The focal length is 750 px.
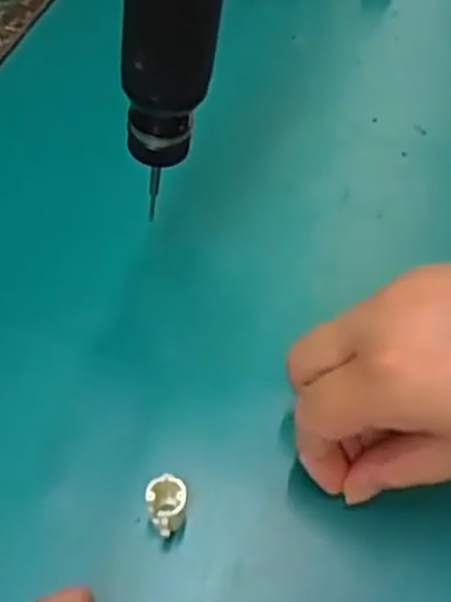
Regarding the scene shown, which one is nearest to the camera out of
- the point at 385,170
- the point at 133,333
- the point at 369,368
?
the point at 369,368

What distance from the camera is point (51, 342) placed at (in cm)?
33.1

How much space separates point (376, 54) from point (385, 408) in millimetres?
279

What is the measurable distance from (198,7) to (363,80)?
0.684ft

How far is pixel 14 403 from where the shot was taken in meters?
0.317

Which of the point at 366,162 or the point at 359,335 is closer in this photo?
the point at 359,335

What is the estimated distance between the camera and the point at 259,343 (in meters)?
0.351

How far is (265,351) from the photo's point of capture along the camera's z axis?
35.0 centimetres

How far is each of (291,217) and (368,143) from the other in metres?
0.067

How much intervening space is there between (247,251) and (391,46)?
0.184 metres

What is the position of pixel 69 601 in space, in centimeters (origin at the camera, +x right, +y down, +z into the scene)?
(-4.7, 9.0, 23.9)

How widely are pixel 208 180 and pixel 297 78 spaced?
9.6cm

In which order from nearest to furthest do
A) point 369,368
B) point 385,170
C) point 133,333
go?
point 369,368 → point 133,333 → point 385,170

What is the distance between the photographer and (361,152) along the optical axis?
1.292 ft

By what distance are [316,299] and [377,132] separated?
0.108 meters

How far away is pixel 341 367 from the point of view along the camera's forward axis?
0.847ft

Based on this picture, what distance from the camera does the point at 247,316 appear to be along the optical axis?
13.99 inches

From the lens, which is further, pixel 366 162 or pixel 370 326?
pixel 366 162

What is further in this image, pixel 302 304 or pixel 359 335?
pixel 302 304

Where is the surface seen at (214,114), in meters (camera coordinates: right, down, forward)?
(-0.006, -0.100, 0.398)

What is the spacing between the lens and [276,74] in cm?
42.3

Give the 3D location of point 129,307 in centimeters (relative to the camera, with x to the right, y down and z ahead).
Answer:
(-4.4, 0.3, 34.6)

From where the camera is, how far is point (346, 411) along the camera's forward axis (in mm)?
252
